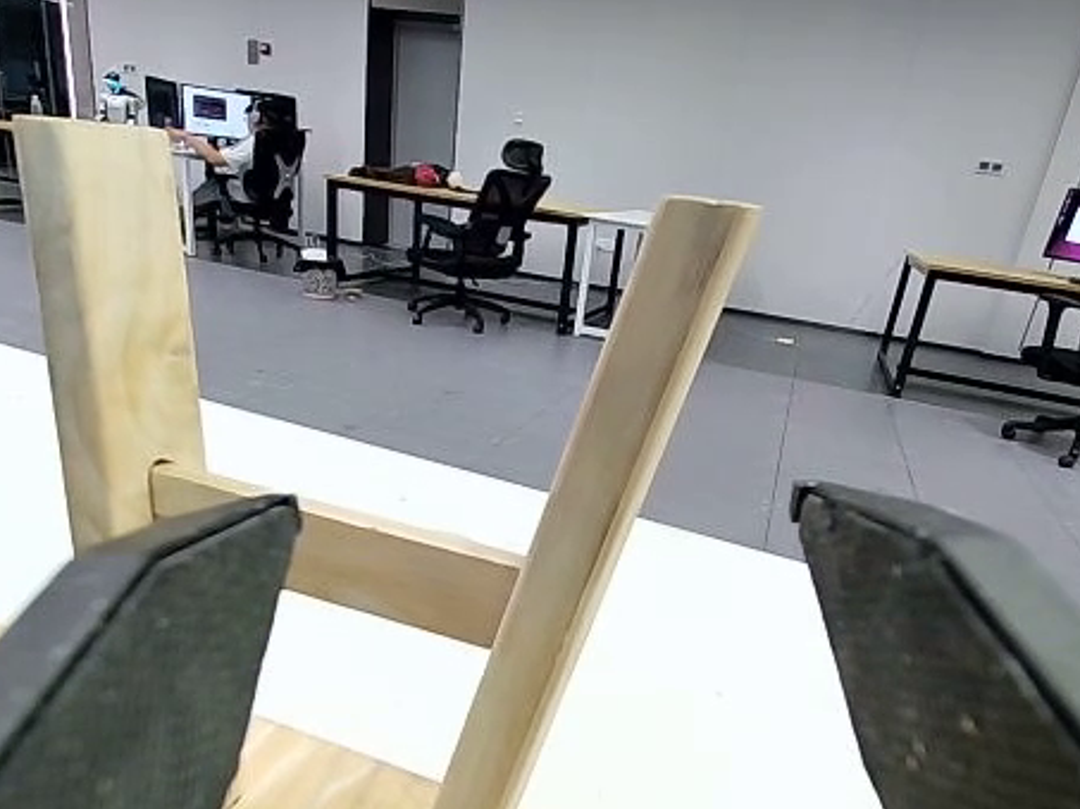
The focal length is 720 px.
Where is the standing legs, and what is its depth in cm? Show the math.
Pixel: (590, 559)
Opposite edges: (527, 556), (606, 588)
Size in the image = sqrt((606 - 527)**2 + (588 - 556)**2) = 85 px
Physical size ~ 1.9 cm
Distance = focal length * physical size / size in the image = 720 * 1.9 / 85 = 16.1 cm
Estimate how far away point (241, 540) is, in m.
0.08
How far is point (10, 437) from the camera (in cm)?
49.0
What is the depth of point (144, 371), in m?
0.19
